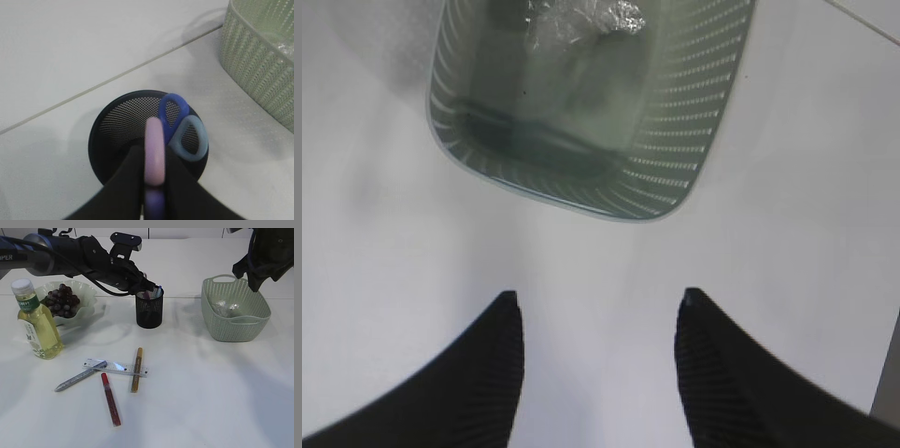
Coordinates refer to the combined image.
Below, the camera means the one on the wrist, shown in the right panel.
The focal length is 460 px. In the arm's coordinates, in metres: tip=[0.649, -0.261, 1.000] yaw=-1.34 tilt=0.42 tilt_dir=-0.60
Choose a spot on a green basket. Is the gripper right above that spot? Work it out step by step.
Green basket: pixel (694, 112)
Where the gripper would land: (499, 200)
Offset right in the picture ≈ 0.115 m
Offset up in the picture ≈ 0.057 m
Picture right, in the arm's axes = (cos(yaw), sin(yaw)) = (cos(-1.34), sin(-1.34)) = (0.229, -0.973)
Picture up, in the arm's axes = (-sin(yaw), cos(yaw)) = (0.973, 0.229)
Move = offset right * picture right + offset up * picture up = 0.115 * (0.229, -0.973) + 0.057 * (0.973, 0.229) = (0.082, -0.099) m
Goal = tip + move = (0.649, -0.261) + (0.082, -0.099) = (0.731, -0.360) m
Distance to move = sqrt(0.082^2 + (-0.099)^2) = 0.129 m
Lined up (within 0.02 m)? 0.129 >= 0.02, so no
